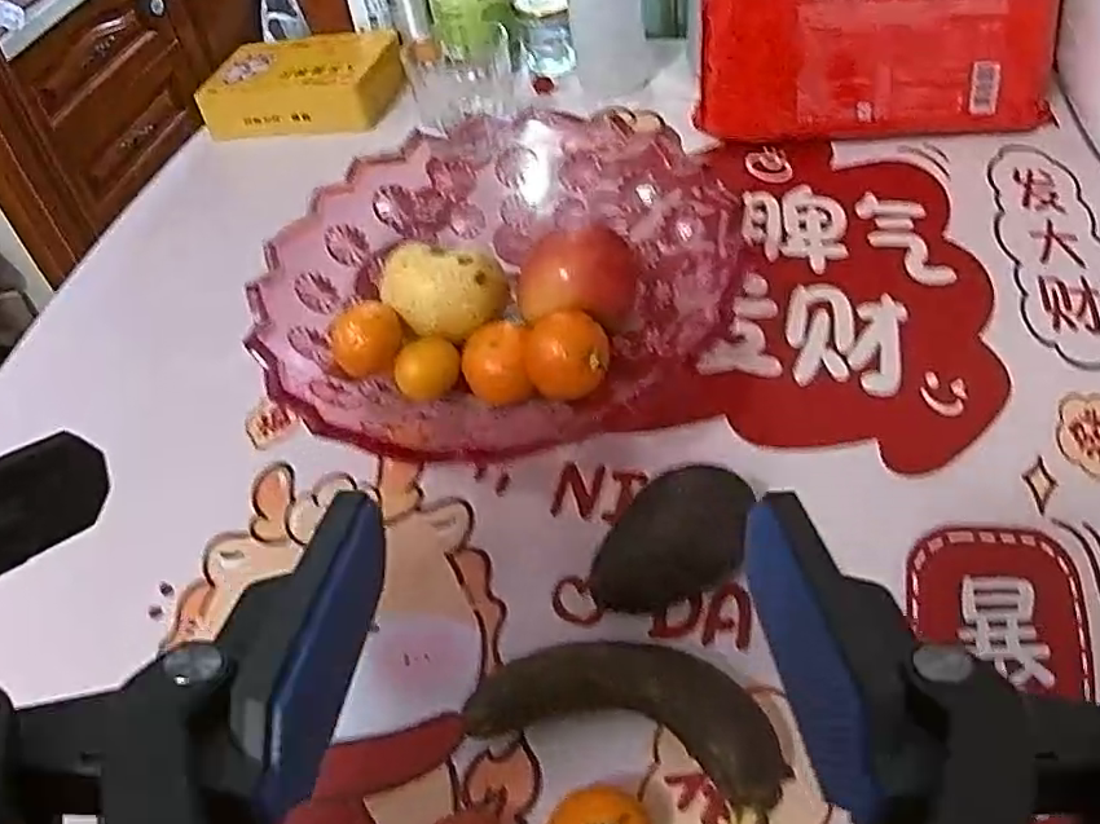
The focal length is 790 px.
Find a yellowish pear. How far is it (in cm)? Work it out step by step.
Position in the image: (447, 291)
Endpoints: (378, 286), (511, 299)
Apparent size = sqrt((511 - 378)^2 + (299 - 286)^2) = 134 px
True size ≈ 7.4 cm
Depth = focal length * true size / apparent size = 790 * 7.4 / 134 = 43.6 cm
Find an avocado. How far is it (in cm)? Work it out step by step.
Position in the image: (673, 537)
Endpoints: (633, 614), (725, 468)
Apparent size = sqrt((725 - 633)^2 + (614 - 468)^2) = 173 px
True size ≈ 7.4 cm
Depth = focal length * true size / apparent size = 790 * 7.4 / 173 = 33.8 cm
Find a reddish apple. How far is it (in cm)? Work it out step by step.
Position in the image: (579, 274)
Endpoints: (521, 268), (638, 279)
Apparent size = sqrt((638 - 521)^2 + (279 - 268)^2) = 118 px
True size ≈ 6.3 cm
Depth = focal length * true size / apparent size = 790 * 6.3 / 118 = 42.2 cm
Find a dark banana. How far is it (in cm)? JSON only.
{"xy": [641, 699], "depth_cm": 28.5}
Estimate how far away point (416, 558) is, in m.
0.371
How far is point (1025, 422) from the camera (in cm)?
37.4
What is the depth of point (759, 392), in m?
0.417
